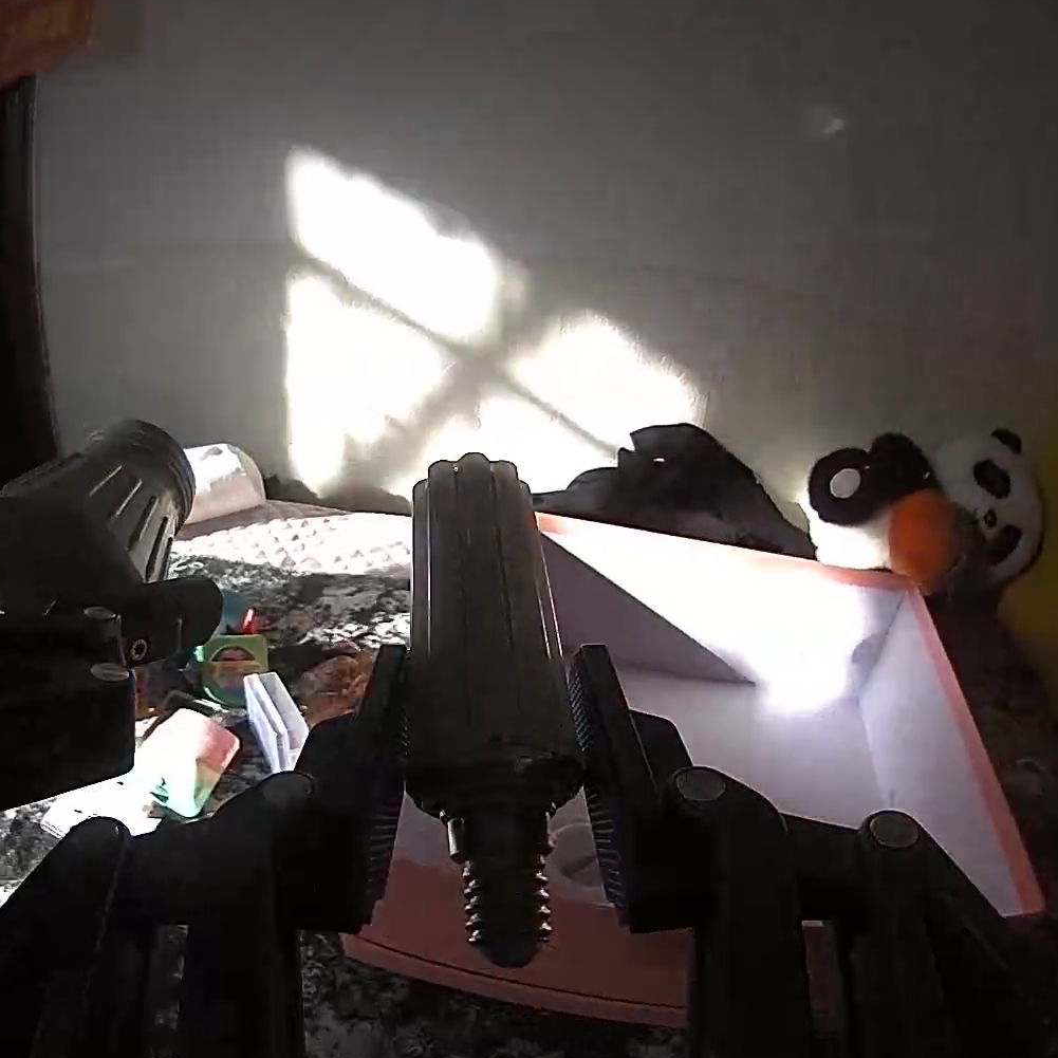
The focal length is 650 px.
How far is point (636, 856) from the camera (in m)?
0.070
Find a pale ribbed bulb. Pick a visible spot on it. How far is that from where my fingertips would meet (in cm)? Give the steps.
Where the fingertips would meet: at (497, 680), depth ≈ 12.9 cm
Pale ribbed bulb: at (487, 610), depth ≈ 11.7 cm
Forward = object depth - fingertip depth = 11.7 - 12.9 = -1.2 cm
Right of the fingertips ≈ -0.2 cm
Down from the fingertips ≈ -1.7 cm
Total distance = sqrt(forward^2 + right^2 + down^2) = sqrt((-1.2)^2 + (-0.2)^2 + (-1.7)^2) = 2.1 cm
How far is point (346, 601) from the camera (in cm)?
59.2
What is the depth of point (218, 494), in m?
0.702
